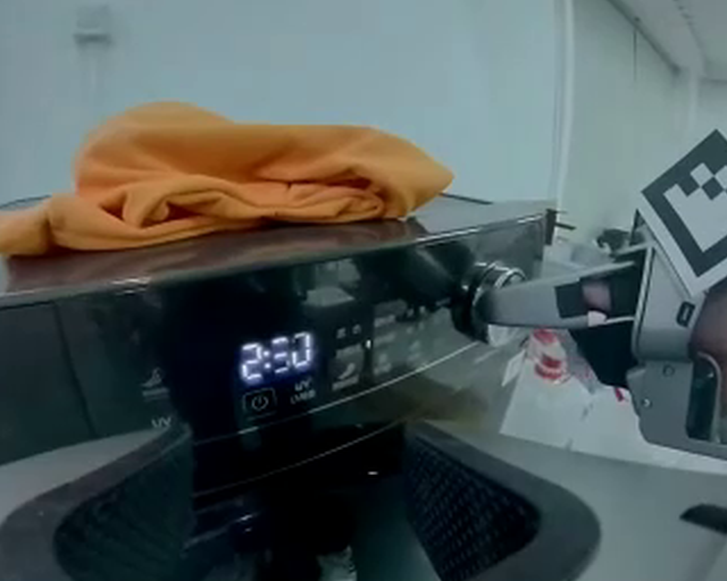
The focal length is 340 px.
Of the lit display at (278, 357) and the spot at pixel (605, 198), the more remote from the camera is the spot at pixel (605, 198).
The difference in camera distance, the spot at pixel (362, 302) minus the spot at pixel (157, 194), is 4.1 centimetres.
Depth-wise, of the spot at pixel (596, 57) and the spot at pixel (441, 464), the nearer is the spot at pixel (441, 464).
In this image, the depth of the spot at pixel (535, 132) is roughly 148.0 centimetres.
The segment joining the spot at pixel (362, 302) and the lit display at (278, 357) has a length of 5.6 centimetres.
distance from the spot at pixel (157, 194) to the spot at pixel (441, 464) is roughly 17.3 centimetres
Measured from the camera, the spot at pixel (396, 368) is 22.9 centimetres away.
